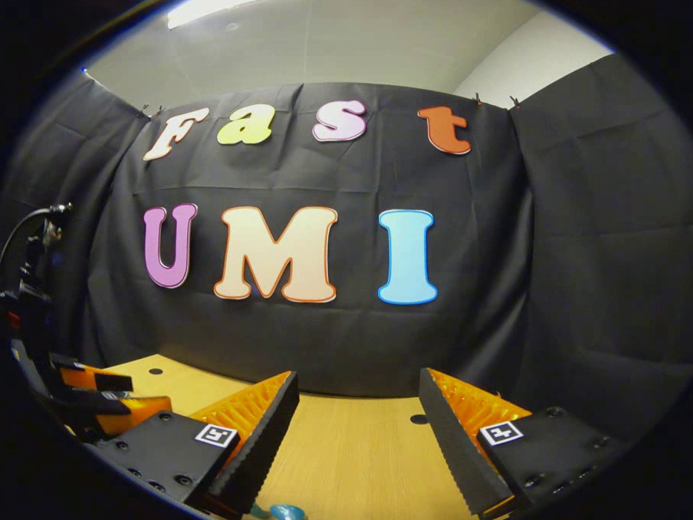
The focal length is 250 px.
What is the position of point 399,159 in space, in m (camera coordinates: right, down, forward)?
(0.180, -0.402, 0.791)

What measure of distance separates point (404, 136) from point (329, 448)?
44.27 inches

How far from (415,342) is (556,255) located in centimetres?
58.3

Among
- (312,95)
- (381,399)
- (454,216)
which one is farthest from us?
(312,95)

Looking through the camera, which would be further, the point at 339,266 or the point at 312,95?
the point at 312,95

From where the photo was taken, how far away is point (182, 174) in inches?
29.94

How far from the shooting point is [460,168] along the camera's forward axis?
77.7 cm

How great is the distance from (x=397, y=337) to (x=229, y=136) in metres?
1.054

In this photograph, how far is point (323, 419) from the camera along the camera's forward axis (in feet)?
1.749

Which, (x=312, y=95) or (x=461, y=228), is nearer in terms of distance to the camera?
(x=461, y=228)

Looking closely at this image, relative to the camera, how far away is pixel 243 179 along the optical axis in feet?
2.510

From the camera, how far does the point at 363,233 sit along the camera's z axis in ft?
2.452

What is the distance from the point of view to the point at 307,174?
77.7cm

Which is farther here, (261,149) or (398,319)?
(261,149)

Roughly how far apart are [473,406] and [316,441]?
544mm

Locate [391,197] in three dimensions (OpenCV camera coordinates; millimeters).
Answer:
(144, -232, 771)

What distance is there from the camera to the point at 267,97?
33.38 inches

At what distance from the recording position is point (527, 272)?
71.9cm

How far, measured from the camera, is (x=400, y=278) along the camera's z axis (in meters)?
0.721

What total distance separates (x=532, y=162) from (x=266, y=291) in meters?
1.131

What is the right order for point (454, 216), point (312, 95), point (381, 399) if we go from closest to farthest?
point (381, 399)
point (454, 216)
point (312, 95)

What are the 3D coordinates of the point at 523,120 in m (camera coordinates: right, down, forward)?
(0.780, -0.725, 0.716)

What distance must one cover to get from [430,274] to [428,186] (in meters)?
0.338
